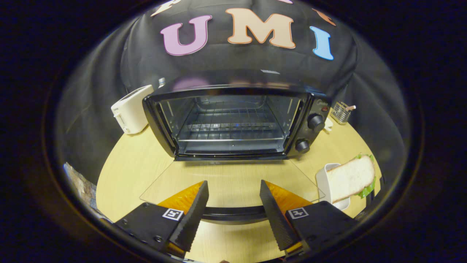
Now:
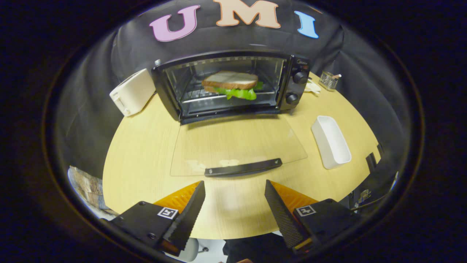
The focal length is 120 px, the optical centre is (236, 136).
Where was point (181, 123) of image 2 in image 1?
[176, 160]
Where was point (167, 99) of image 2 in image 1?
[161, 135]
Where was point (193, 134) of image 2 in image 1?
[188, 174]
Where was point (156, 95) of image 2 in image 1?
hidden
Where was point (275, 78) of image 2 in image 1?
[286, 120]
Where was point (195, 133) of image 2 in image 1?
[190, 173]
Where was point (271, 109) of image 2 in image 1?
[277, 155]
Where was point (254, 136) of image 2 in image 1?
[253, 186]
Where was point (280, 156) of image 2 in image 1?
hidden
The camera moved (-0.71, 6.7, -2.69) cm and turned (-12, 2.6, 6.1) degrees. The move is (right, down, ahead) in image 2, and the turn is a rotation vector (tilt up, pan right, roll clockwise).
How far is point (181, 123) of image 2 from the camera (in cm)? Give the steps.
Same point in image 1: (176, 160)
Lens distortion: too large to triangulate
Depth by eye ≈ 28.6 cm
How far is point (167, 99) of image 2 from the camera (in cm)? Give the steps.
Same point in image 1: (161, 135)
Lens distortion: too large to triangulate
Depth by eye ≈ 22.6 cm
